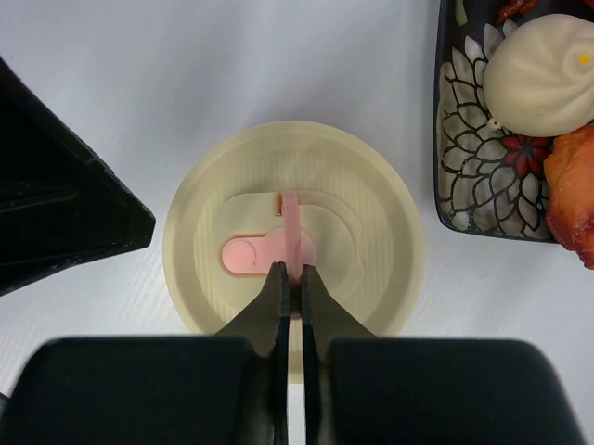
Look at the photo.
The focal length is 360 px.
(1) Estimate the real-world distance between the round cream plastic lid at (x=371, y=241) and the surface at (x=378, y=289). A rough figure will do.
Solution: 0.02 m
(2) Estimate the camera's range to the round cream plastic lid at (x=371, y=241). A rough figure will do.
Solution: 0.16 m
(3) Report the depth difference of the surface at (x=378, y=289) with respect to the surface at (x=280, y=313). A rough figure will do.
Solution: 0.06 m
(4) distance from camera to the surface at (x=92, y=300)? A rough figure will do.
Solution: 0.23 m
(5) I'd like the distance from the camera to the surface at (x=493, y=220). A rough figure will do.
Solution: 0.19 m
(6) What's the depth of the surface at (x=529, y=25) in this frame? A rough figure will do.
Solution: 0.17 m
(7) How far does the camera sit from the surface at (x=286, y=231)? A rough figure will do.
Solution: 0.15 m
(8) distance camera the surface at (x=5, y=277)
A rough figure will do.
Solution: 0.09 m
